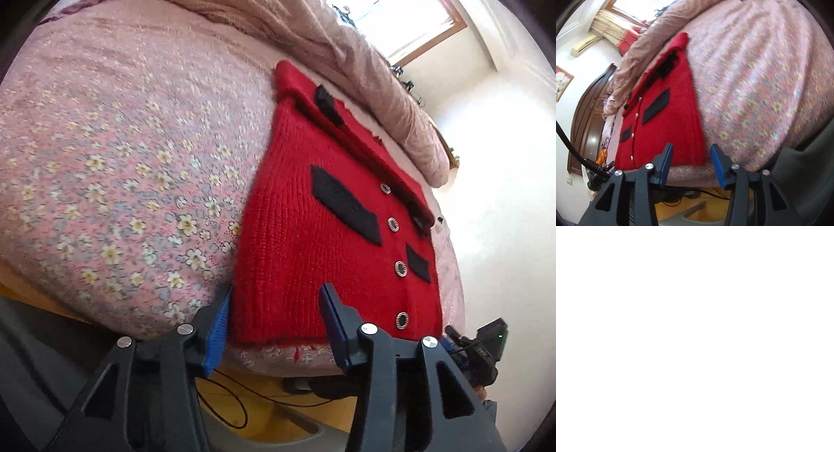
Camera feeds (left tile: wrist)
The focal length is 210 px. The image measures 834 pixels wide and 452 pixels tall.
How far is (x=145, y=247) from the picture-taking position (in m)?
0.092

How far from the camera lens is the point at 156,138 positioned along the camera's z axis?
0.114m

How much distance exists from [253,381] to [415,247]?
1.747 ft

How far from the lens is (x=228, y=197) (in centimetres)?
13.4

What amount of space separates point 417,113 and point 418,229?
548mm

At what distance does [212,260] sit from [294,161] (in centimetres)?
11.5

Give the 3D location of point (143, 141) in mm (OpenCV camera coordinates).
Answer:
(-86, -59, 107)

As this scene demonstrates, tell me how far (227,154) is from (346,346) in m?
0.142

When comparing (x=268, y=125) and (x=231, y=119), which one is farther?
(x=268, y=125)

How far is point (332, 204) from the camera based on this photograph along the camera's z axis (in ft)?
0.618

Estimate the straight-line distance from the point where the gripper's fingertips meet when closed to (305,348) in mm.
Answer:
50

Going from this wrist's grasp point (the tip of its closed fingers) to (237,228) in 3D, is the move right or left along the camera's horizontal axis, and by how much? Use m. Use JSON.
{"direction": "left", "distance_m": 0.025}

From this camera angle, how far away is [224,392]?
43.2 cm

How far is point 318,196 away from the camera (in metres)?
0.180

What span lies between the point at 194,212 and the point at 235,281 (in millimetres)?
46

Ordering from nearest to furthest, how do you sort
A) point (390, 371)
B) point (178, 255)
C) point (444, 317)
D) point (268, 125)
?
point (390, 371)
point (178, 255)
point (268, 125)
point (444, 317)

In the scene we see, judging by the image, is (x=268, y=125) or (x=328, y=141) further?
(x=328, y=141)

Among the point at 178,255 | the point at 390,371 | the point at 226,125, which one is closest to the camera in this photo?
the point at 390,371

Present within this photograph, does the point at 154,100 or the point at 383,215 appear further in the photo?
the point at 383,215

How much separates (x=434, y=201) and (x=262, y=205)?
936 mm

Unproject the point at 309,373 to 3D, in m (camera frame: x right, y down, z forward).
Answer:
(0.025, 0.115, 0.146)

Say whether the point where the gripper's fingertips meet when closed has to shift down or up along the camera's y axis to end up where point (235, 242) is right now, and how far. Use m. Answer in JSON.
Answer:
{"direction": "up", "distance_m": 0.029}

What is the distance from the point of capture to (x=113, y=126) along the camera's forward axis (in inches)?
3.72

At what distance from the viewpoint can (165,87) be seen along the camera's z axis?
0.132 metres

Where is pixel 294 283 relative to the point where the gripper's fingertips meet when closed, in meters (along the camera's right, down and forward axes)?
(0.011, -0.002, 0.006)

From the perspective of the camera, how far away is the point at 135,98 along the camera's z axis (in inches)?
4.32

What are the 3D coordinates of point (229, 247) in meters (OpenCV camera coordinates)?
(-0.029, 0.008, 0.123)
